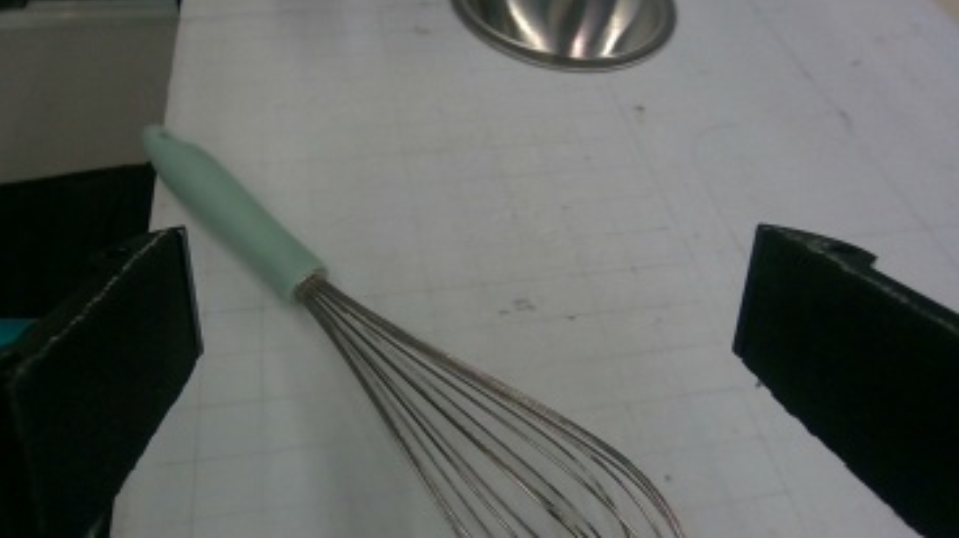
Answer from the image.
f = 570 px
need width of the handle
(in mm) Tell me briefly.
Somewhere near 23mm.
